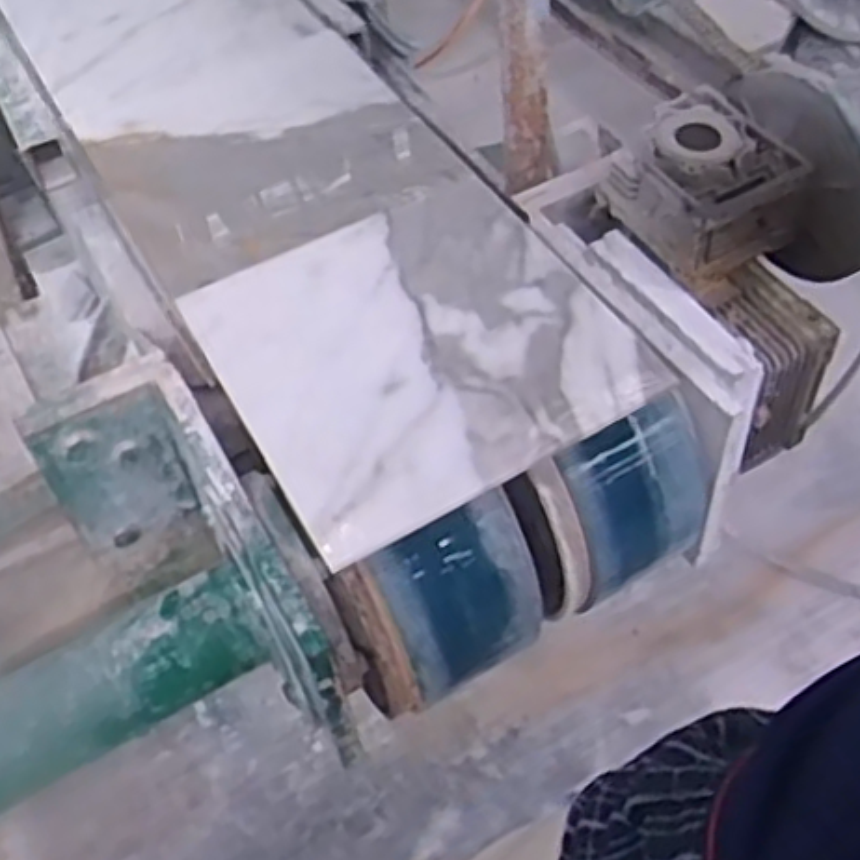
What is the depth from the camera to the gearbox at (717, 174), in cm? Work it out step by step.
Opposite edges: (642, 131), (782, 246)
Real span across the view ≈ 16.2 cm
Apparent span = √((782 − 642)² + (246 − 131)²) = 181 px
Focal length ≈ 1050 px
Distance = focal length × real span ÷ apparent span = 1050 × 16.2 ÷ 181 = 94.0 cm
